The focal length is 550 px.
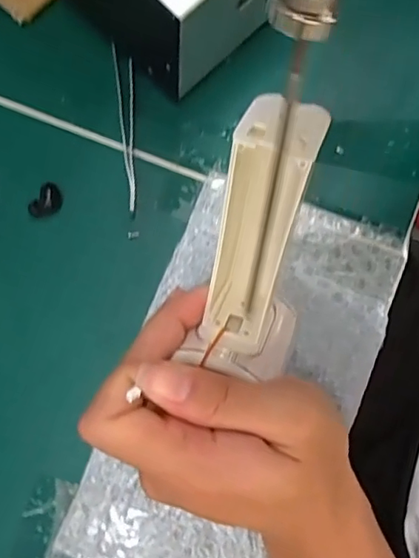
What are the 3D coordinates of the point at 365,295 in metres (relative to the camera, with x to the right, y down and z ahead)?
(0.086, 0.009, 0.308)

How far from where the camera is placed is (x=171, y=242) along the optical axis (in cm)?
32.4

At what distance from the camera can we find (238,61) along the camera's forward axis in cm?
32.4

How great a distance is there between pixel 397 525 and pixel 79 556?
0.229m

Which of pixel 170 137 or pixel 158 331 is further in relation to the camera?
pixel 170 137

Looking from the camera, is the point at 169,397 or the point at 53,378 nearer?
the point at 169,397

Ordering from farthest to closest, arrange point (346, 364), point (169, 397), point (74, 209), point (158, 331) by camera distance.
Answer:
point (74, 209) → point (346, 364) → point (158, 331) → point (169, 397)

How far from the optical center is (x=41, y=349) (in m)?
0.316

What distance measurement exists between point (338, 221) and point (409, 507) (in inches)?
8.28

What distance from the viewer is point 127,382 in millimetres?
205

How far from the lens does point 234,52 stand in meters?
0.322

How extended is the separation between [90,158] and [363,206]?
0.536 ft

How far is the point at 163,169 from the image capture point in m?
0.333

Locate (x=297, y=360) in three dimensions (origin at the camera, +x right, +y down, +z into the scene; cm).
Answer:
(4.8, 4.5, 30.5)

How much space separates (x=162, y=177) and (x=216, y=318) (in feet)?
0.400

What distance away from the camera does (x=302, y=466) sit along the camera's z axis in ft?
0.676

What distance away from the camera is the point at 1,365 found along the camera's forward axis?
31.3 centimetres

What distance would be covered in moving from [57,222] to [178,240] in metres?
0.074

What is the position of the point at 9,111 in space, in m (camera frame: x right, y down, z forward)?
(-0.122, -0.102, 0.341)

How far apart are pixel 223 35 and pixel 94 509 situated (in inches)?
10.49

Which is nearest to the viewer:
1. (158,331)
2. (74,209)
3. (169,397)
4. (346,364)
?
(169,397)

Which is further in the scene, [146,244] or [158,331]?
[146,244]

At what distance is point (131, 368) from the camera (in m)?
0.210
